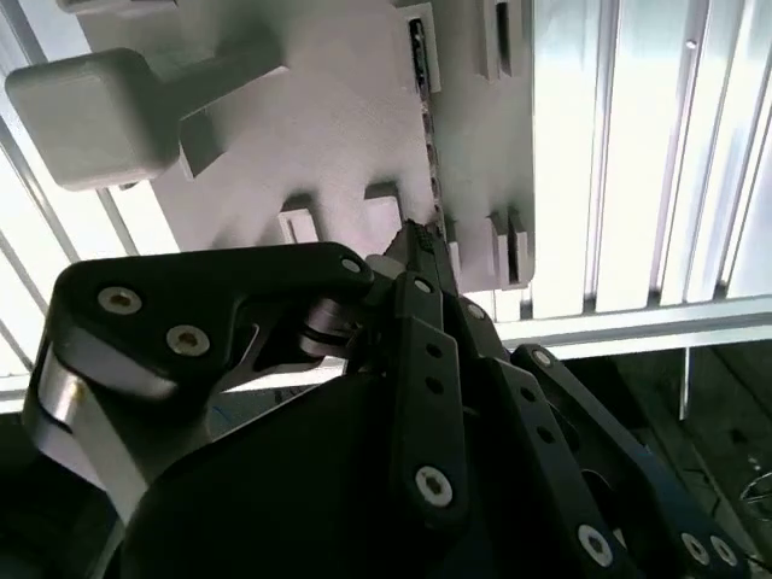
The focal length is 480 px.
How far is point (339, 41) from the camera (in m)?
0.221
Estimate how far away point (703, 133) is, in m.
0.241
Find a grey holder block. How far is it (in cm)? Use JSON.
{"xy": [100, 117], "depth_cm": 10.7}
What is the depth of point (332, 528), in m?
0.062
